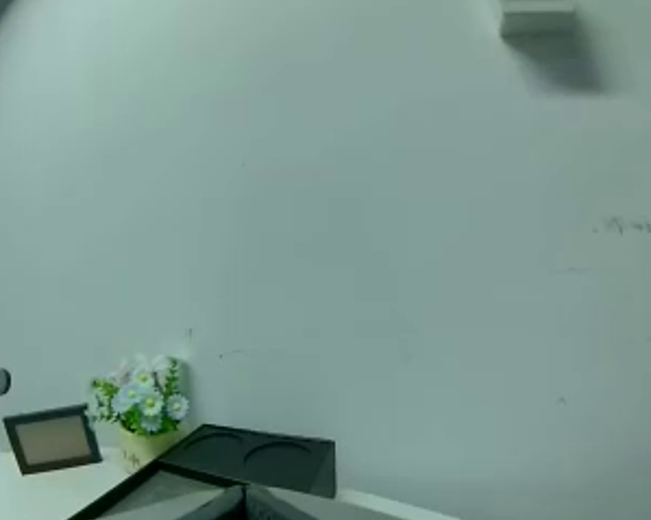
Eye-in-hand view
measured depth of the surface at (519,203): 350 millimeters
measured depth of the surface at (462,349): 361 millimeters
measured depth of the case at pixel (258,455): 345 millimeters
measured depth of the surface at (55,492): 310 millimeters
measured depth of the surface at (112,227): 523 millimeters
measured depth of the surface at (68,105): 575 millimeters
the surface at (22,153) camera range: 641 millimeters
